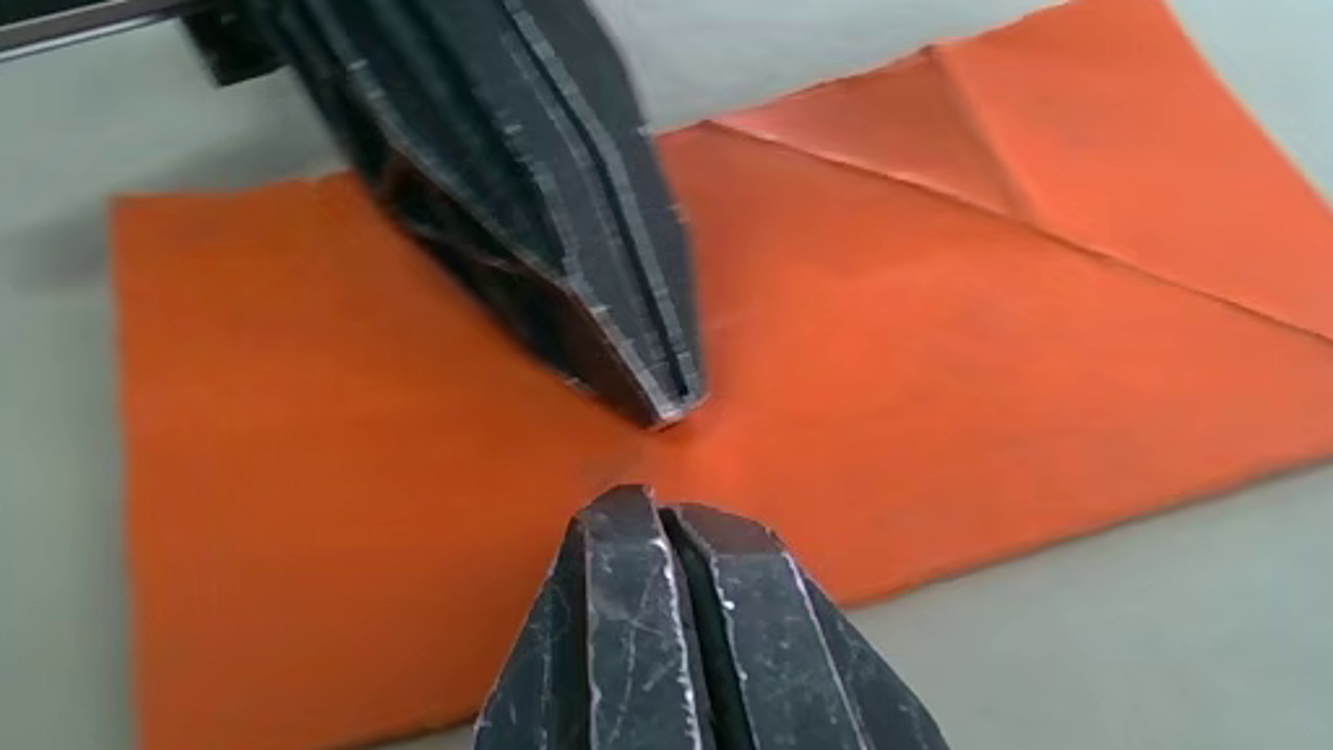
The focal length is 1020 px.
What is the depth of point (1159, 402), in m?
0.12
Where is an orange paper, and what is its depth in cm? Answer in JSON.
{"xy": [1027, 295], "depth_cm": 12.5}
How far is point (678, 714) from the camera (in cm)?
6.3
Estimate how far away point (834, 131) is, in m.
0.14
